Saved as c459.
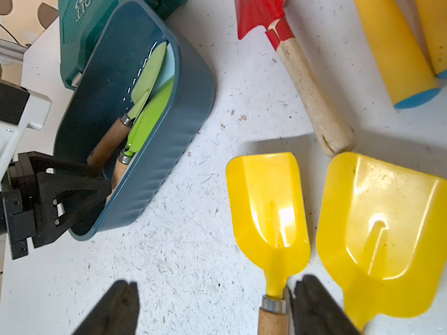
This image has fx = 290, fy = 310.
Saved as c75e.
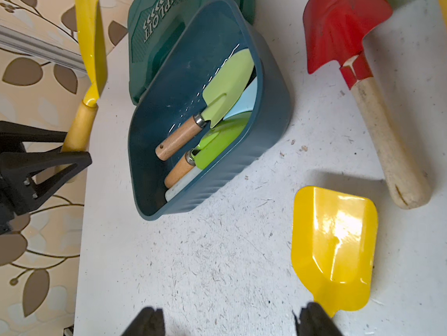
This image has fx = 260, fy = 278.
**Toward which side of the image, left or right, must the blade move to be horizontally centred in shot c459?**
right

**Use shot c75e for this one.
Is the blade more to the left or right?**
right

